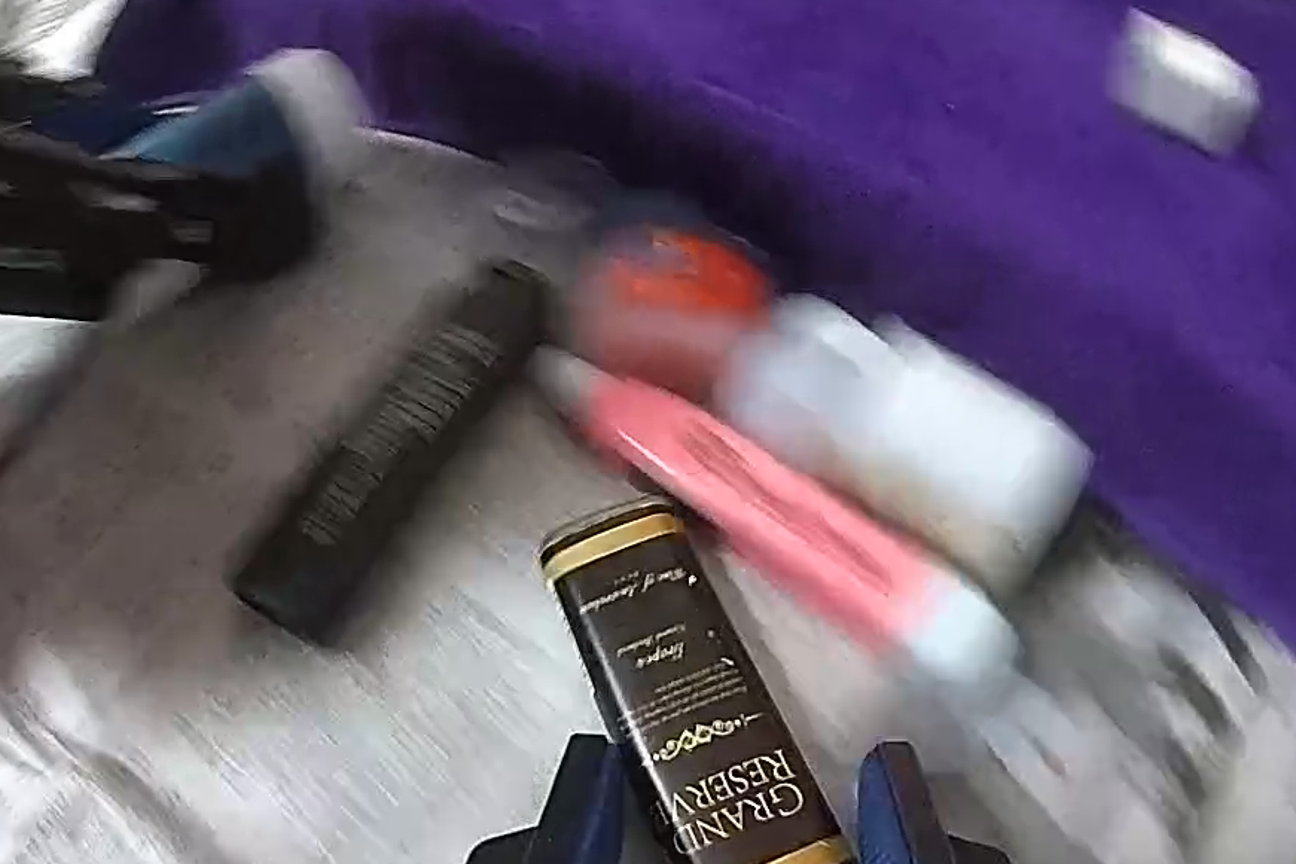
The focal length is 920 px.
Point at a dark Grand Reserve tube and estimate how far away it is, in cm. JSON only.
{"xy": [759, 860], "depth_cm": 11.2}
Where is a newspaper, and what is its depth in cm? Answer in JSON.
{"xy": [106, 779], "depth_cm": 11.4}
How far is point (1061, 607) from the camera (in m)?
0.15
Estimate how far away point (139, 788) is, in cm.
11.5
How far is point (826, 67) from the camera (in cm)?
22.6
